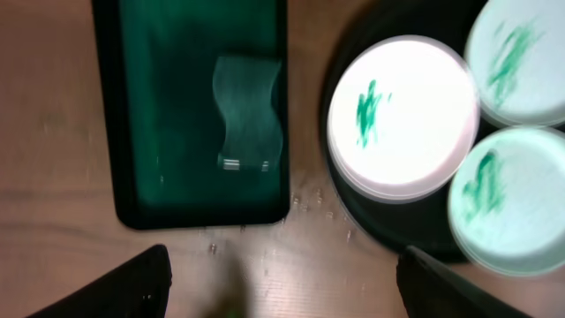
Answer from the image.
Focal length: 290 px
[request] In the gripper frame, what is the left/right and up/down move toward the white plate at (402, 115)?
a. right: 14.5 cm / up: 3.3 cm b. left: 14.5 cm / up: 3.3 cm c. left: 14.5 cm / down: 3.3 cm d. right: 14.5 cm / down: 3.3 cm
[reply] d
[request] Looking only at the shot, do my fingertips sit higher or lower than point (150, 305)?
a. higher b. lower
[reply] a
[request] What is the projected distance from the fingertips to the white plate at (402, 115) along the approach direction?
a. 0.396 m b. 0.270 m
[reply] b
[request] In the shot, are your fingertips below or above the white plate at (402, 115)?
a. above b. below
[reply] b
